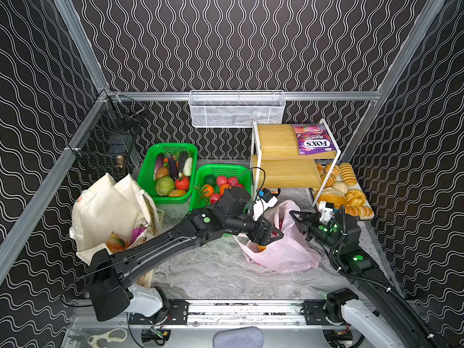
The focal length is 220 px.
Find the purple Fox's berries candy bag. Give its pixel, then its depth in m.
(312, 138), 0.802 m
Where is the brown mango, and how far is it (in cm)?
(173, 192), 100.9 cm
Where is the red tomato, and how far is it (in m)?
(182, 183), 1.048 m
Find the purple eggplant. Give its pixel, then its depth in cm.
(172, 168), 113.7 cm
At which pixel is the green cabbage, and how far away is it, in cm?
(164, 184), 100.8 cm
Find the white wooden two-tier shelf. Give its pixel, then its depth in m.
(284, 156), 0.787 m
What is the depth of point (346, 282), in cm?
83.7
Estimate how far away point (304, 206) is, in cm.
104.8
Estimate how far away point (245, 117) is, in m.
0.978
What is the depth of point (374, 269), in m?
0.548
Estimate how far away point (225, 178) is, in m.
1.082
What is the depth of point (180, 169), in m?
1.123
